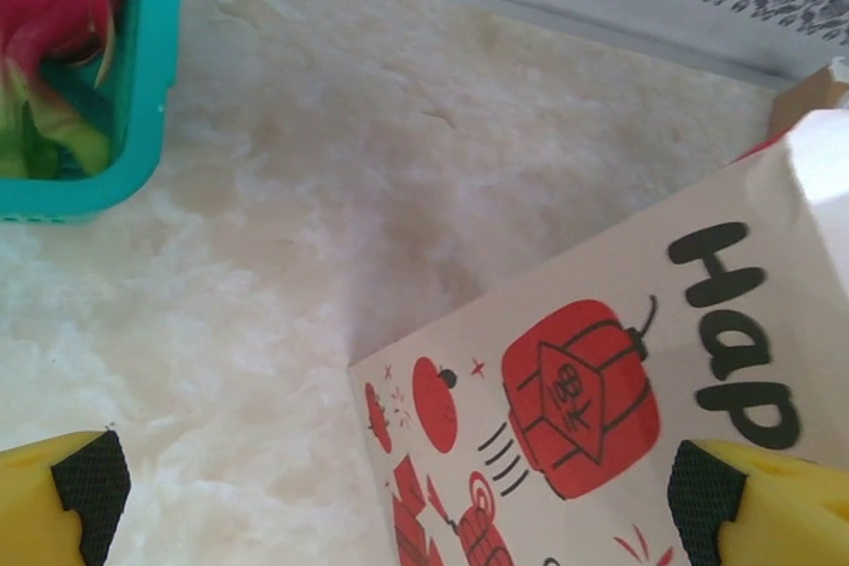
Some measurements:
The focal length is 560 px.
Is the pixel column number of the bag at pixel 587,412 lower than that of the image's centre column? no
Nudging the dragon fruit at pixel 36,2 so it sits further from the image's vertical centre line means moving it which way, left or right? left
